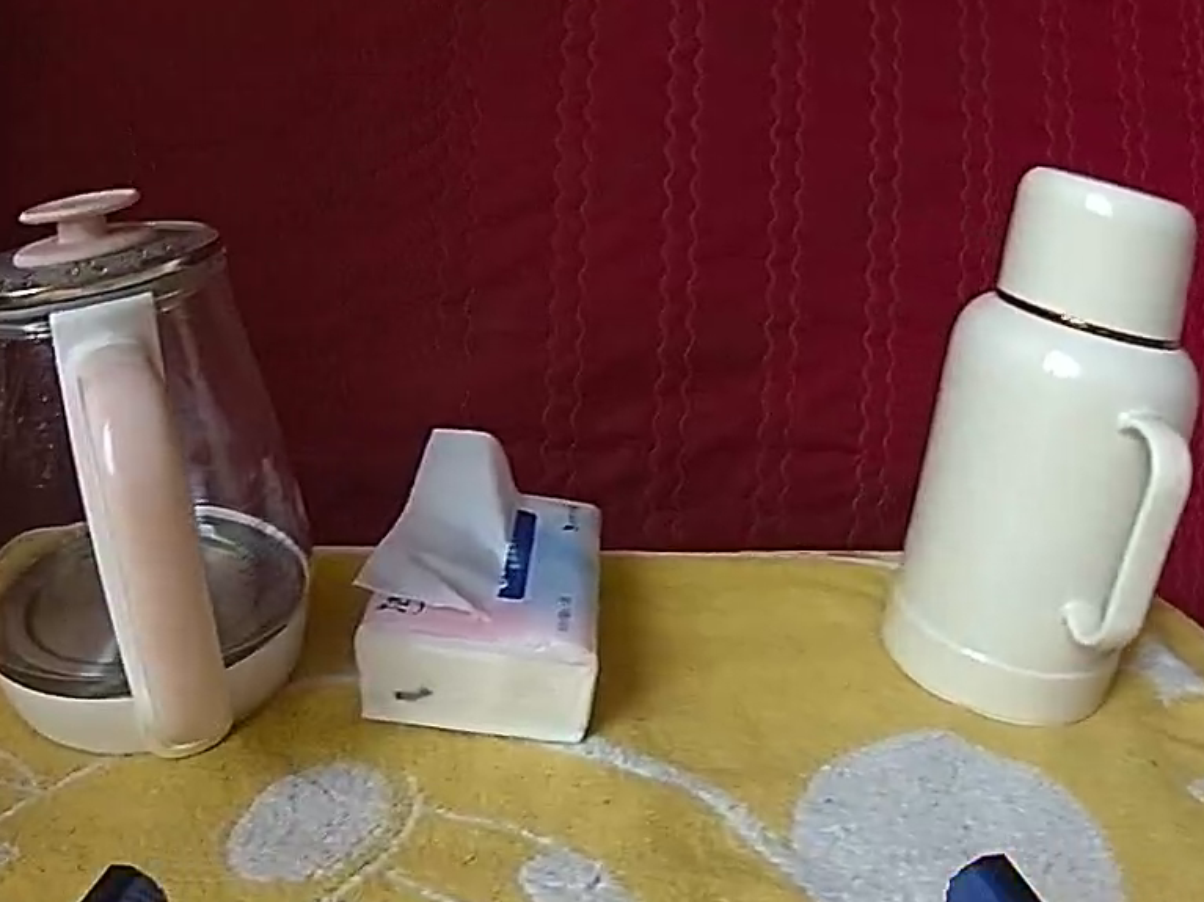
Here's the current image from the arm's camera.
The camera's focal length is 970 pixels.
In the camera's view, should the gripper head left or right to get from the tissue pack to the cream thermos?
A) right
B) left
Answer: A
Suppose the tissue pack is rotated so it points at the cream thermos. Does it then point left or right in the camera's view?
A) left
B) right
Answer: B
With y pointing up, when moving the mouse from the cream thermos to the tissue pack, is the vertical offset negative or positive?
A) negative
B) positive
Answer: A
